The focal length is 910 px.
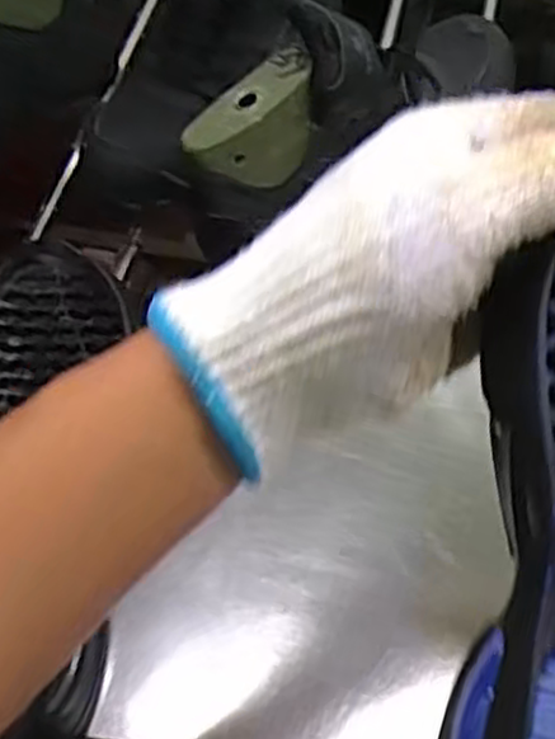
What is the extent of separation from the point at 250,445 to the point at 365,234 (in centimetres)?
7.1

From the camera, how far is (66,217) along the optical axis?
67.5 cm

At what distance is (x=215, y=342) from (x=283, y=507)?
0.227 m

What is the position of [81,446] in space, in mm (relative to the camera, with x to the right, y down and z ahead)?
(-58, 23, 281)

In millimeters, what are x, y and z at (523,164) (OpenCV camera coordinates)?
(68, -57, 247)

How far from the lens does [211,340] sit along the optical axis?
0.256m

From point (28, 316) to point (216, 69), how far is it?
0.217 metres

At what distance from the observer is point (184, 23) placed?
0.605m

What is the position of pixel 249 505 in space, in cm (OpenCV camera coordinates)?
(-1.3, 6.9, 46.5)

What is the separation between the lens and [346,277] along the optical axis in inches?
9.86

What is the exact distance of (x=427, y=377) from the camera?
0.297m

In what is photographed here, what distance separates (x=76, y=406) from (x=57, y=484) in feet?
0.079

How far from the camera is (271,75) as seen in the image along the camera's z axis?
0.539 metres

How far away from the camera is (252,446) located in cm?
27.2

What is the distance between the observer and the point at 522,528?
0.952 feet

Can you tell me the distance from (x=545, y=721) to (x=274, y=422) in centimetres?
14.1

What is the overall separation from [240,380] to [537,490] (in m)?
0.103

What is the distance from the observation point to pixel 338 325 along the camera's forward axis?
0.255m
